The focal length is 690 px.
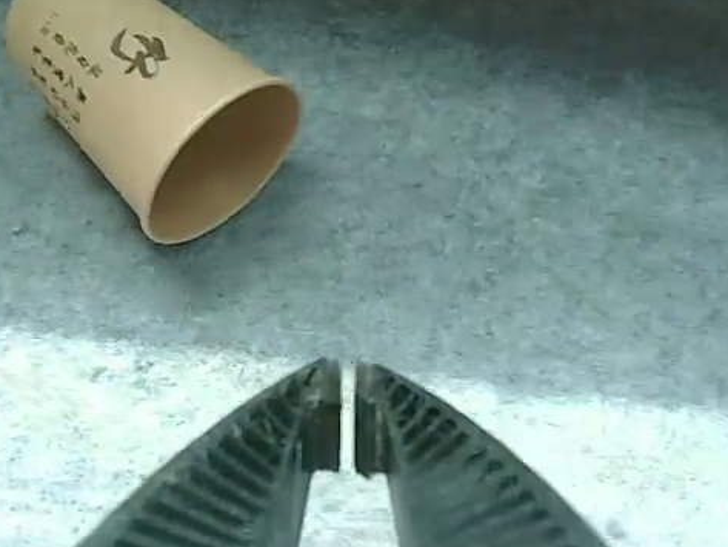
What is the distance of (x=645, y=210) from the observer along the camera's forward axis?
0.314 m

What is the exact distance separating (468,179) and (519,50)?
0.073m

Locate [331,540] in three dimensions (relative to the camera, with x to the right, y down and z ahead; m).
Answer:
(-0.012, 0.097, 0.259)

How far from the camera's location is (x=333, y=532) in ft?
0.852

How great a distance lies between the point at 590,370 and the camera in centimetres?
29.0

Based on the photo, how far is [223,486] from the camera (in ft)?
0.314

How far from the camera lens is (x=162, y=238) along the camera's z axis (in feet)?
0.843

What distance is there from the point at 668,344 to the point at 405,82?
0.164 metres

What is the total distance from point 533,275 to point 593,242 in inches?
1.32

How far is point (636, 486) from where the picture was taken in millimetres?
280

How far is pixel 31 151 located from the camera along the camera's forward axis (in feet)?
0.900

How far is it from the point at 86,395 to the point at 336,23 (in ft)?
0.615

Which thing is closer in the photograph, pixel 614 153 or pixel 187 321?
pixel 187 321

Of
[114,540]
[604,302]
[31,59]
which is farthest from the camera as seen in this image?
[604,302]

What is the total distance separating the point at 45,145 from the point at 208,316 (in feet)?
0.304

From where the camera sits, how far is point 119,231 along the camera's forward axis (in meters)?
0.274

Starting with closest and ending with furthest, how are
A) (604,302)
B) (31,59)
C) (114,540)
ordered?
(114,540) → (31,59) → (604,302)

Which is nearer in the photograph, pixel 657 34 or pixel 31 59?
pixel 31 59

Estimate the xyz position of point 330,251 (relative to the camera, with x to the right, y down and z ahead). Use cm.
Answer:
(-1.4, -0.9, 28.6)

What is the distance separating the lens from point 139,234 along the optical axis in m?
0.275

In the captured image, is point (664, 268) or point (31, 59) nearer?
point (31, 59)

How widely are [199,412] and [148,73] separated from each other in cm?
12.2

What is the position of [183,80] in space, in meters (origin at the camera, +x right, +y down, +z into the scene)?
(-0.057, -0.061, 0.219)
